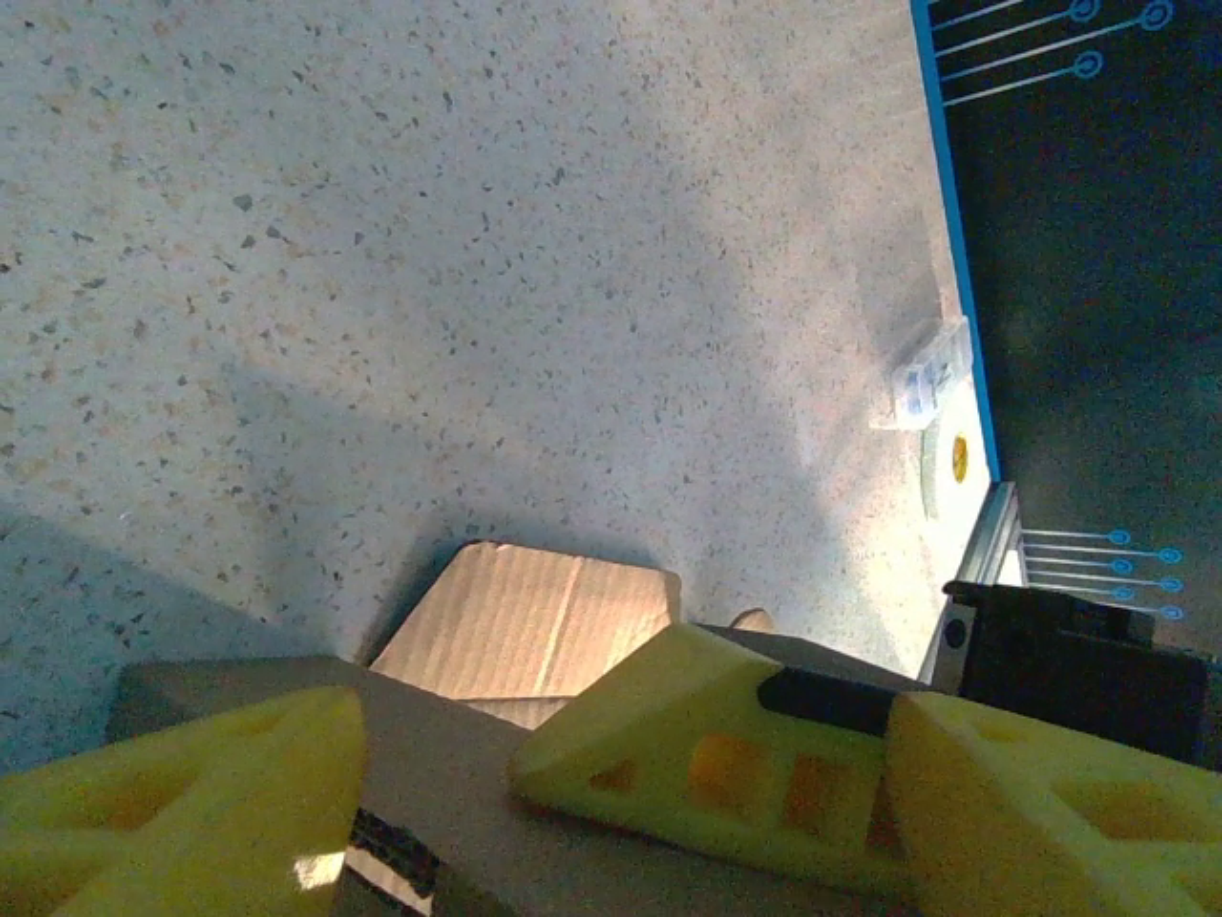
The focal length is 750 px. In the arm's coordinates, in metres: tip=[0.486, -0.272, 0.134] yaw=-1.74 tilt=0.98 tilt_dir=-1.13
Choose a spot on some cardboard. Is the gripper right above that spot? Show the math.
Cardboard: pixel (516, 629)
Spot straight below the gripper: (585, 720)
Error right in the picture ≈ 0.086 m, ignoring height (the point only appears left of the landing spot because of the viewpoint)
Error up in the picture ≈ -0.016 m, ignoring height (the point only appears above the landing spot because of the viewpoint)
Picture right, in the arm's axes = (cos(yaw), sin(yaw)) = (cos(-1.74), sin(-1.74)) = (-0.168, -0.986)
Picture up, in the arm's axes = (-sin(yaw), cos(yaw)) = (0.986, -0.168)
Move = error right × picture right + error up × picture up = 0.086 × (-0.168, -0.986) + (-0.016) × (0.986, -0.168) = (-0.030, -0.082) m
Target = tip + move = (0.486, -0.272) + (-0.030, -0.082) = (0.456, -0.354) m
Length of the move = √((-0.030)² + (-0.082)²) = 0.087 m
Lined up (within 0.02 m)? 0.087 ≥ 0.02, so no
